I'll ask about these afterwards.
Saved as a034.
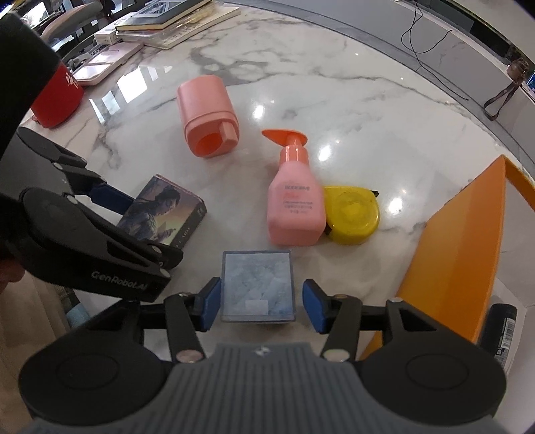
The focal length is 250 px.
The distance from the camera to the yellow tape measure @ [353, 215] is 19.6 cm.
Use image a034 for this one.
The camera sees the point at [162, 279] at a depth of 12.0 cm.
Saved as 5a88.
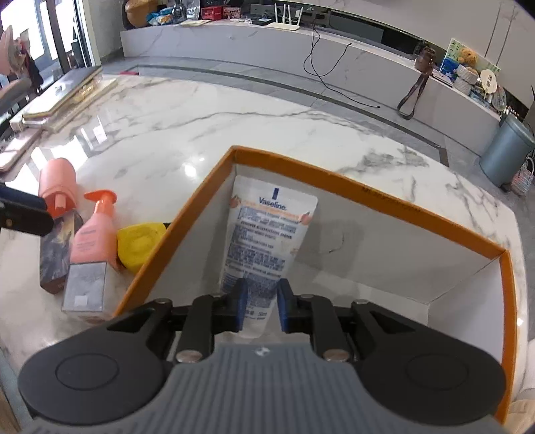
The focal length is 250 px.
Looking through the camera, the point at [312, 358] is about 5.3 cm away.
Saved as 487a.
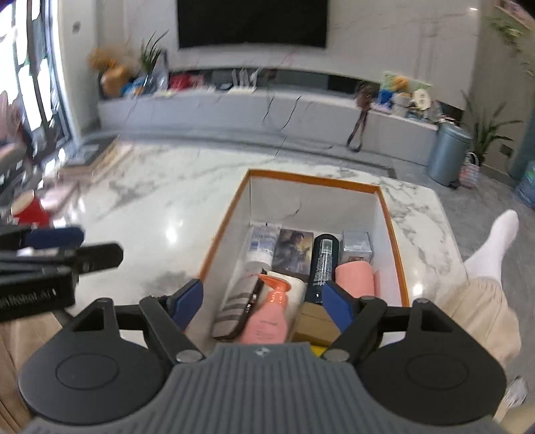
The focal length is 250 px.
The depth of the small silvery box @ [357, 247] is 36.2 cm.
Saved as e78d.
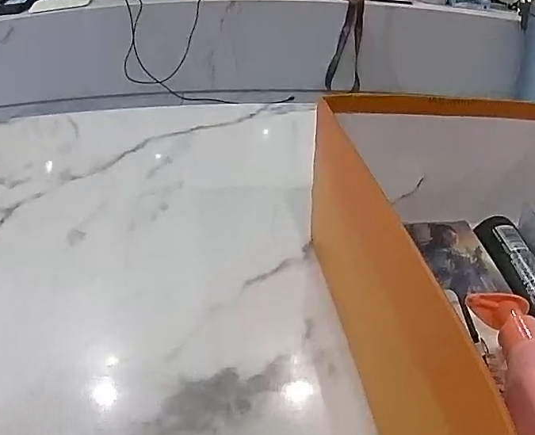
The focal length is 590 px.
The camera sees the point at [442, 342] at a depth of 22.2 cm.
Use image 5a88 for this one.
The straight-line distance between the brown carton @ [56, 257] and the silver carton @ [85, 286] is 8.0 cm.
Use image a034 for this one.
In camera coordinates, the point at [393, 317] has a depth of 7.2 cm.
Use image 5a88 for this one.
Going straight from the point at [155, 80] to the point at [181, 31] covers 154.4 cm.
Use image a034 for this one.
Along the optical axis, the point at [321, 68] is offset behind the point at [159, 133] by 4.9 cm.
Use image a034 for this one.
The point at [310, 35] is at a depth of 35.5 cm.
